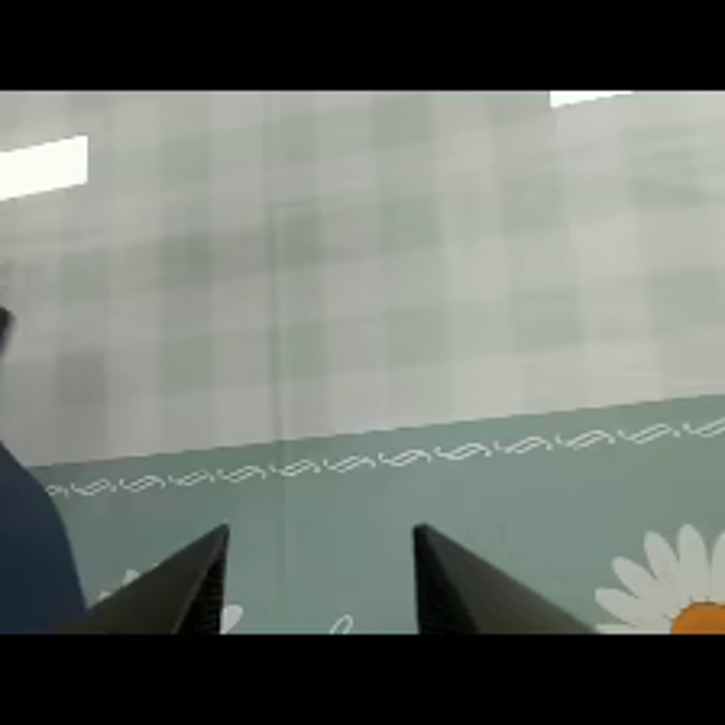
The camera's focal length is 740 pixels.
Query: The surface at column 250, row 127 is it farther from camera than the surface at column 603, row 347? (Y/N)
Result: Y
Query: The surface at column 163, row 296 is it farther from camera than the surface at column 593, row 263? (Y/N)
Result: Y
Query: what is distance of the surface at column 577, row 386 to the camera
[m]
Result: Its depth is about 0.434 m.
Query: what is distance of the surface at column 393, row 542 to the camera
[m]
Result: About 0.440 m from the camera.
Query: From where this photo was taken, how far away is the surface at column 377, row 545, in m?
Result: Maybe 0.443 m.
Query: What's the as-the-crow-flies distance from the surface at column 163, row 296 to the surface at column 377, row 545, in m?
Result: Best guess: 0.231 m.
